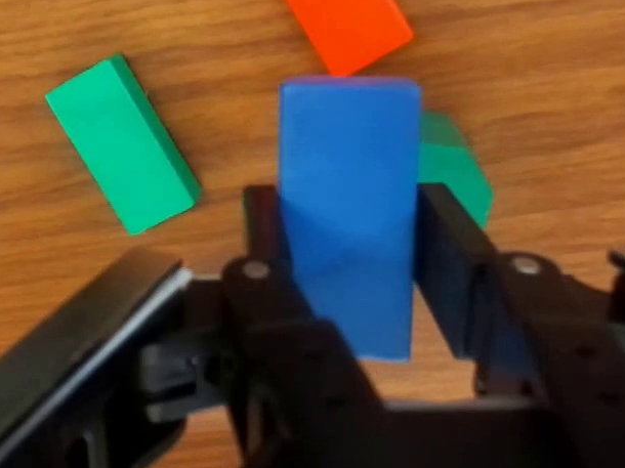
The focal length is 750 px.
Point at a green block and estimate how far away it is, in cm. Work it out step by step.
Pixel: (98, 103)
Opposite edges: (81, 73), (168, 219)
Apparent span = sqrt((168 - 81)^2 + (219 - 73)^2) = 170 px
Real span: about 6.0 cm
Depth = focal length * real span / apparent span = 750 * 6.0 / 170 = 26.5 cm
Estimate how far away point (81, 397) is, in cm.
9.5
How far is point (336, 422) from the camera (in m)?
0.08
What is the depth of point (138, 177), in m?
0.27
